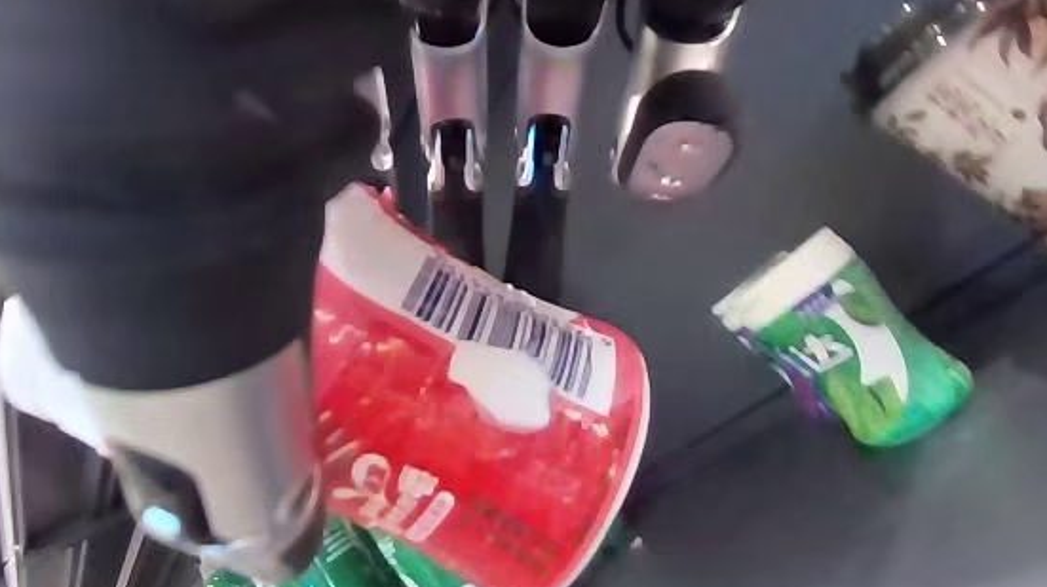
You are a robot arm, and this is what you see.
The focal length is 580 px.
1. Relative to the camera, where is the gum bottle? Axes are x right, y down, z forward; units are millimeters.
(188, 40, 282)
